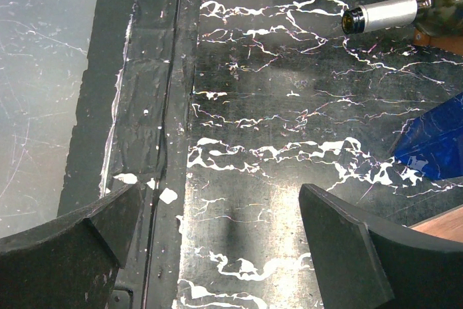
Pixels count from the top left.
How far to go forward till I'm level with the bottle?
=> ~21.5 centimetres
In which lateral direction, left or right, does the bottle sit relative to the gripper?
=> right
